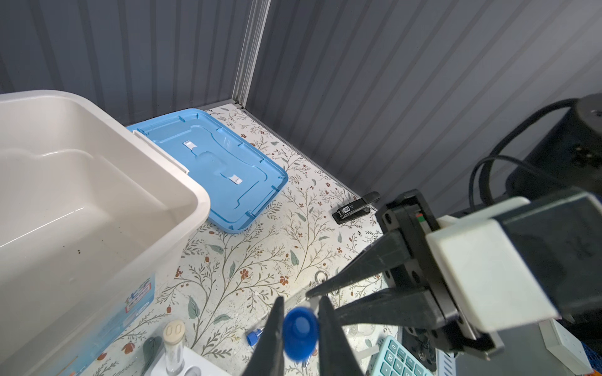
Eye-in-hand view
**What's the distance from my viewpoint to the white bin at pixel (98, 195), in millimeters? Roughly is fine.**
It's 322 millimeters away.

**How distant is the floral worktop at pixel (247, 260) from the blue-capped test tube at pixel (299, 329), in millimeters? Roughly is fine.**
Best guess: 338 millimeters.

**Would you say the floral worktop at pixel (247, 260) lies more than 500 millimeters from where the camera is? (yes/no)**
No

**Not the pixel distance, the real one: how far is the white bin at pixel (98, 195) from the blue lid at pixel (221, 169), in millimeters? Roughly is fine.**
That's roughly 223 millimeters.

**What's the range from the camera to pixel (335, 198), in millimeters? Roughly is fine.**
Roughly 626 millimeters.

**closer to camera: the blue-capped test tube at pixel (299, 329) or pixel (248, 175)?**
the blue-capped test tube at pixel (299, 329)

